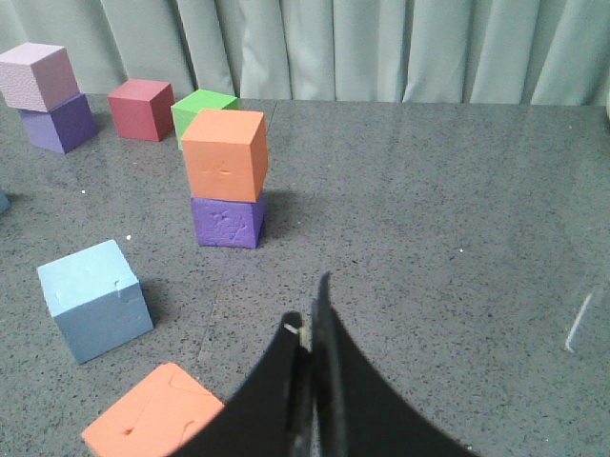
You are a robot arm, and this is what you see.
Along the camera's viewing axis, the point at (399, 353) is 373 millimeters out.
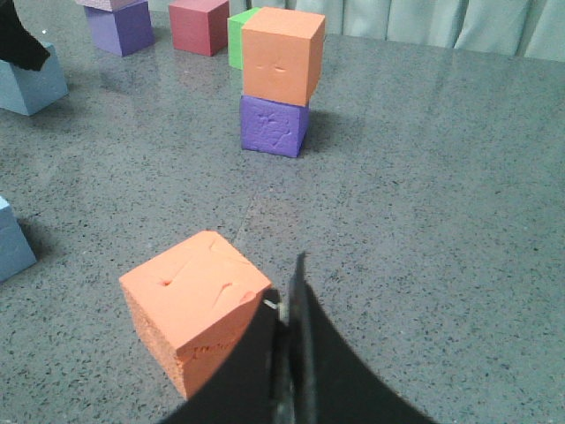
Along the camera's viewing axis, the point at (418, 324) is 298 millimeters out.
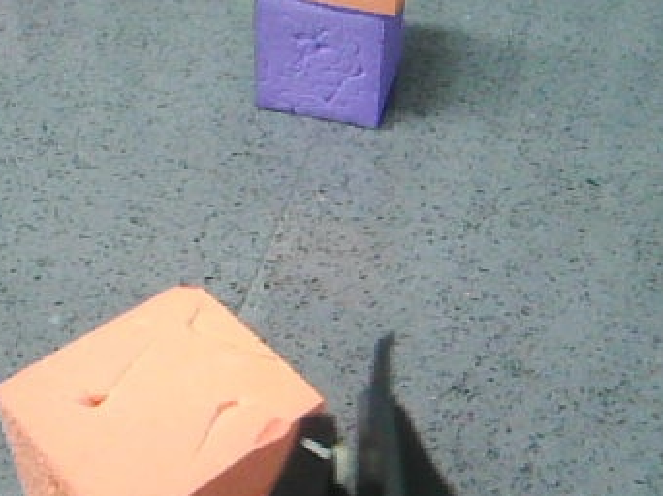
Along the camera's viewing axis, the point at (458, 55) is 489 millimeters out.
